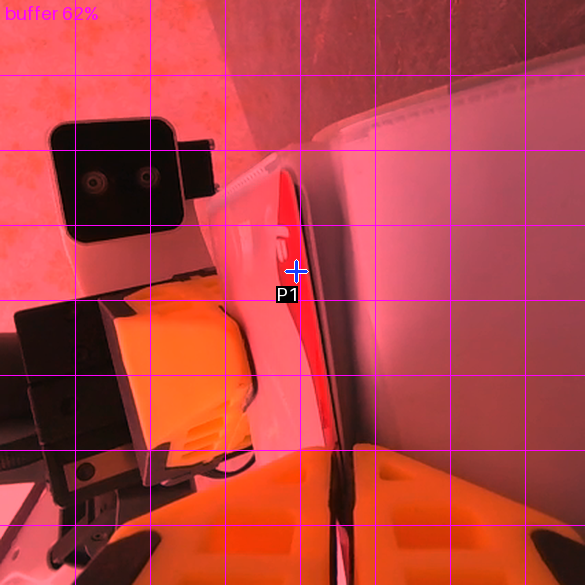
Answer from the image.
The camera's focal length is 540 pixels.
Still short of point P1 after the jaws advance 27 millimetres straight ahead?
nope
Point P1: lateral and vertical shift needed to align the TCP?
Correction is 8 millimetres to the left and 32 millimetres up.
